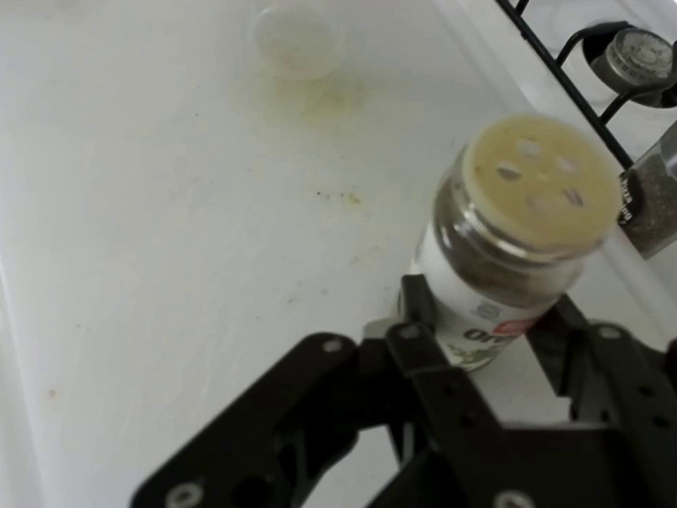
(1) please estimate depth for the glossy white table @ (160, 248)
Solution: 21.4 cm
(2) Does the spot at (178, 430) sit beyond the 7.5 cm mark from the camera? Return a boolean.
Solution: true
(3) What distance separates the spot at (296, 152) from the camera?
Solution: 24.6 cm
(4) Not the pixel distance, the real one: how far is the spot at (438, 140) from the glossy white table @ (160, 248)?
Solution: 14.5 cm
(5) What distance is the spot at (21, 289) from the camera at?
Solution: 20.1 cm
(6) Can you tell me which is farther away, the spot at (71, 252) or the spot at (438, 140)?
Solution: the spot at (438, 140)
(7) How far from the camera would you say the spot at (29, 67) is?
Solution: 25.0 cm
